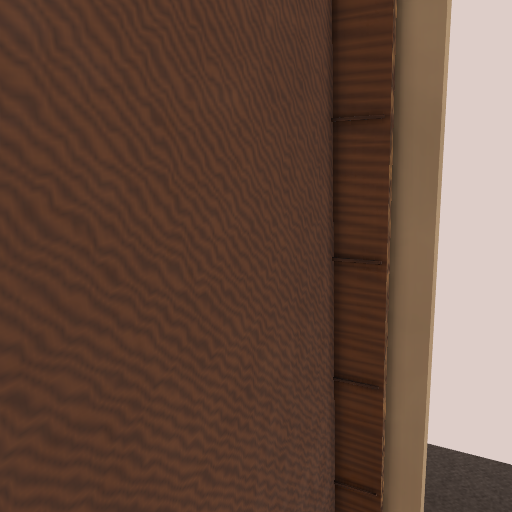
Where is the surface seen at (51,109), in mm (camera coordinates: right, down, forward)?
(-176, -126, 386)

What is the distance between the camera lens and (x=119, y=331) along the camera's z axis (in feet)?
1.569

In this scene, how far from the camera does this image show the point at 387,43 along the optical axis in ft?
3.092

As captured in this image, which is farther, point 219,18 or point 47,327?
point 219,18

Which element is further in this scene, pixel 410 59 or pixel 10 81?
pixel 410 59

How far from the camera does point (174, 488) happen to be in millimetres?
589

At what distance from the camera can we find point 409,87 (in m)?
0.975

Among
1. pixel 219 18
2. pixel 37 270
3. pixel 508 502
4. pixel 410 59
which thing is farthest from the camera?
pixel 508 502

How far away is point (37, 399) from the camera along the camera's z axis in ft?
1.297

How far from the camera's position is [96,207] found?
17.24 inches

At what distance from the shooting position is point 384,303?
42.78 inches

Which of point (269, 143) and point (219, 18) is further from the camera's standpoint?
point (269, 143)

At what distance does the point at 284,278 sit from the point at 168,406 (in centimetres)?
36.6

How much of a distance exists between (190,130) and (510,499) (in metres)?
2.550

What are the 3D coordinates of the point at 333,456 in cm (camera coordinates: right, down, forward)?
(21.7, 56.0, 125.4)

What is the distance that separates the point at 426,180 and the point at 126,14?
75.8 centimetres

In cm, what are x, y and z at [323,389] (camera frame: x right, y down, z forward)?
(16.9, 33.5, 112.6)

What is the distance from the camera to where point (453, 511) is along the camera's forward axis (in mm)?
2183

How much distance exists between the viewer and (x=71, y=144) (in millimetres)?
407

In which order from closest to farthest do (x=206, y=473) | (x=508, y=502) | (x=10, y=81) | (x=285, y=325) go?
1. (x=10, y=81)
2. (x=206, y=473)
3. (x=285, y=325)
4. (x=508, y=502)

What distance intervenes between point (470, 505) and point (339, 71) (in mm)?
2219

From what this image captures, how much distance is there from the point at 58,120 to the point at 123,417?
0.314 m

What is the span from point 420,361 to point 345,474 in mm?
414
